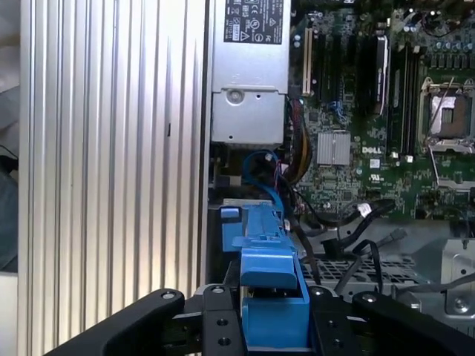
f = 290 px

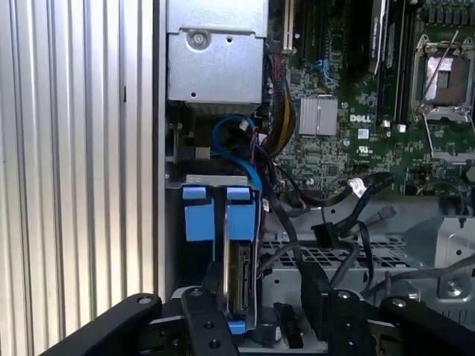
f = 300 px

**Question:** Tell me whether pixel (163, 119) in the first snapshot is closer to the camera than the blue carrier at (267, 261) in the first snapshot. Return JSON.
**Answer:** {"result": false}

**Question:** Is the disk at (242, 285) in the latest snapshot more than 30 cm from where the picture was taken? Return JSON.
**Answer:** {"result": false}

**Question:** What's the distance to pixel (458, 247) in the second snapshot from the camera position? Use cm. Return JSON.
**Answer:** {"result_cm": 29}

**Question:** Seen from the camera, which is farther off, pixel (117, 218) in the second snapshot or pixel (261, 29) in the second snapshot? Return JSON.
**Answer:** {"result": "pixel (117, 218) in the second snapshot"}

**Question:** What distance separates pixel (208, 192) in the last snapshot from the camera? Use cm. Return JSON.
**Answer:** {"result_cm": 22}

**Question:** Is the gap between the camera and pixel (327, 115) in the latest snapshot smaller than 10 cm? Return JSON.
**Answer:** {"result": false}

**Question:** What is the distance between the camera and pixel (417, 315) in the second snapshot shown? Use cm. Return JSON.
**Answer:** {"result_cm": 9}

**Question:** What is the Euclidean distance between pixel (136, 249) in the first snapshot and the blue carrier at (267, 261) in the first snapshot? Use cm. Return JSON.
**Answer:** {"result_cm": 36}

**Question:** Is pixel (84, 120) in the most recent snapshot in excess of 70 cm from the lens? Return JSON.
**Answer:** {"result": false}

